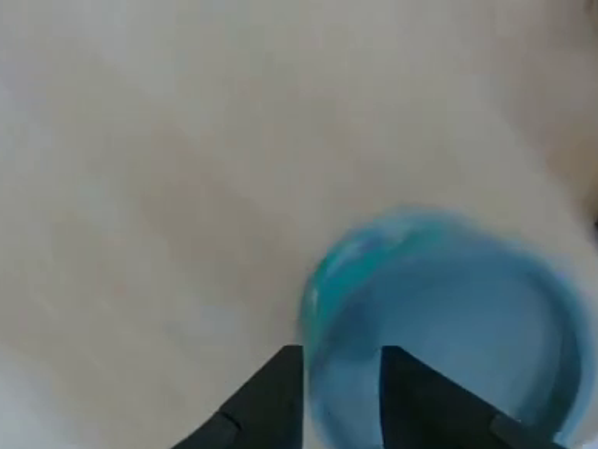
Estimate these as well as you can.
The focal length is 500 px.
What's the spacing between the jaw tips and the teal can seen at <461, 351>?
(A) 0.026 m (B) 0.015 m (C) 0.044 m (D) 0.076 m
(C) 0.044 m
